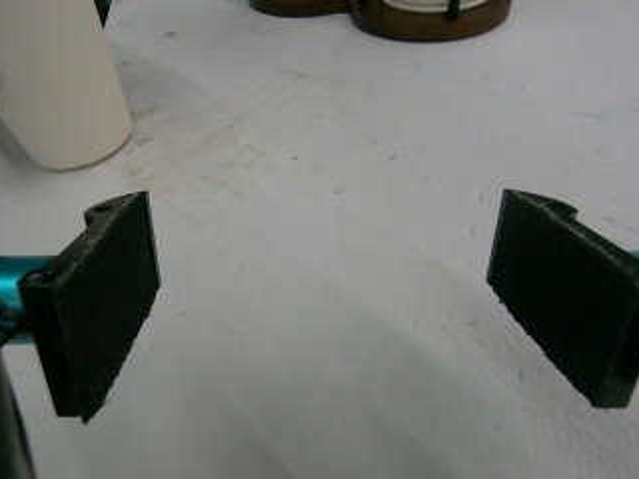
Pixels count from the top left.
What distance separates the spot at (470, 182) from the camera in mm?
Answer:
184 mm
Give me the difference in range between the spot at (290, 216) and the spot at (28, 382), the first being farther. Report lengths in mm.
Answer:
49 mm
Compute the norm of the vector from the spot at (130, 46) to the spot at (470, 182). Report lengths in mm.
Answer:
267 mm
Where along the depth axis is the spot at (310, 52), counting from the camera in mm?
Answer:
278 mm
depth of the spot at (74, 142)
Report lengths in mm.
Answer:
197 mm
